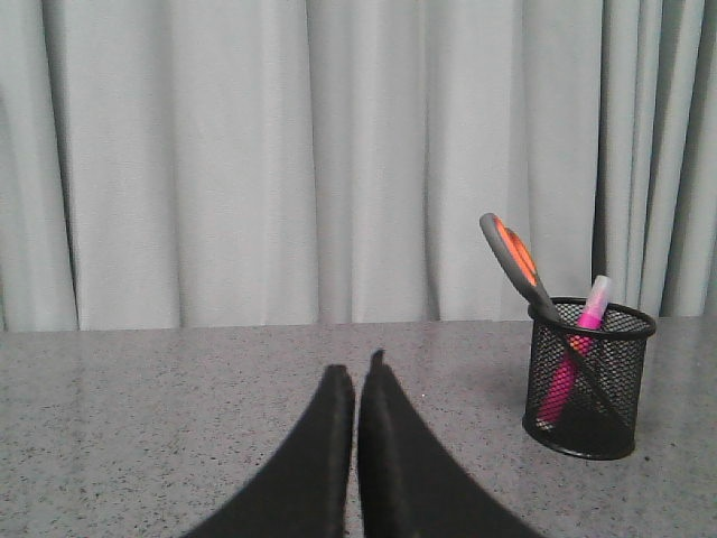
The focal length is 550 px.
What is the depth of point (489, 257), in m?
0.690
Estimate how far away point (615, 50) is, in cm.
68.8
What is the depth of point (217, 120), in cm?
61.9
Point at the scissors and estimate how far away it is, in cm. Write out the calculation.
Location: (511, 252)
Edge pixels: (487, 213), (551, 320)
Size in pixels = sqrt((551 - 487)^2 + (320 - 213)^2) = 125 px
Real size: about 9.2 cm
Distance = focal length * real size / size in pixels = 550 * 9.2 / 125 = 40.5 cm
